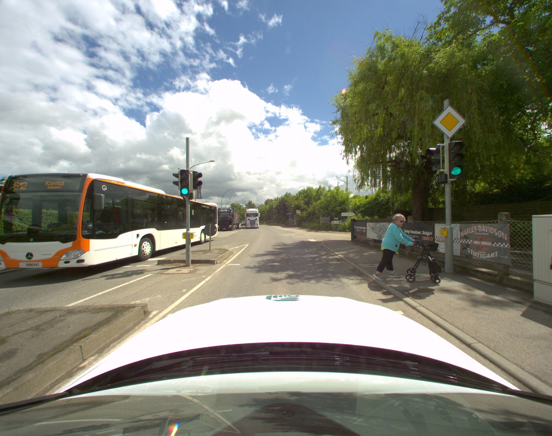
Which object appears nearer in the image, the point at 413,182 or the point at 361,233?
the point at 361,233

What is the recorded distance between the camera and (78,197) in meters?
6.07

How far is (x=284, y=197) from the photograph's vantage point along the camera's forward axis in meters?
58.5

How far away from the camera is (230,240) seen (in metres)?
16.8

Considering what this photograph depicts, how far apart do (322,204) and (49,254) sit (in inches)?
1180

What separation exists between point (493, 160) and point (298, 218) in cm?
3194

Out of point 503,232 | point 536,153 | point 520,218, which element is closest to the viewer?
point 503,232

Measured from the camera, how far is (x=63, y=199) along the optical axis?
6.14 m

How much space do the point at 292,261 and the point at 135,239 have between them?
5.82 m

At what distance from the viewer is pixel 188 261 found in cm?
683

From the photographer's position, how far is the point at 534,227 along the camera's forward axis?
3.33 m

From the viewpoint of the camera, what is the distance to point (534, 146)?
12.9 m

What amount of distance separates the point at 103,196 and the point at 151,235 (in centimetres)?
304

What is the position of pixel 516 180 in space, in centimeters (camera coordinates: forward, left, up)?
(1334, -1528, 233)

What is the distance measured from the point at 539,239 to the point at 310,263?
501 cm

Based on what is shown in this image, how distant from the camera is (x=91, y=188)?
19.7ft

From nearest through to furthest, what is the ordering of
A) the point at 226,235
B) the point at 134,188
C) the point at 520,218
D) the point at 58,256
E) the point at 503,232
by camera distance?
the point at 503,232, the point at 58,256, the point at 134,188, the point at 520,218, the point at 226,235

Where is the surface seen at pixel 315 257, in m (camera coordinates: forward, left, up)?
(8.00, -1.38, -1.57)

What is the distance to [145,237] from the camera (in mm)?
8315

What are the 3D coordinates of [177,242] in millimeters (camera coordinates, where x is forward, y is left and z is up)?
(10624, 5289, -1298)

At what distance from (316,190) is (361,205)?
8683 millimetres

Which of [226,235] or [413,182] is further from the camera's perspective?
[226,235]

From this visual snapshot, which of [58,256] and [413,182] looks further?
[413,182]
